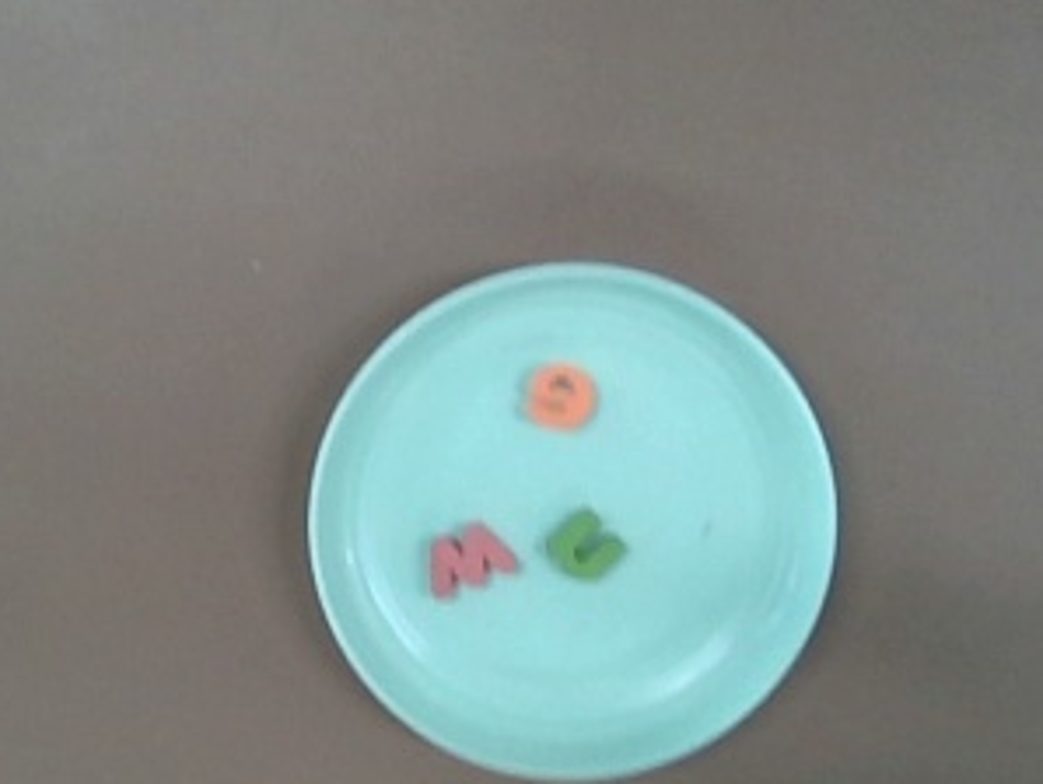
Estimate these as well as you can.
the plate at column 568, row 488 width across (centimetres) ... 19.8
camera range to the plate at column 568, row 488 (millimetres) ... 532
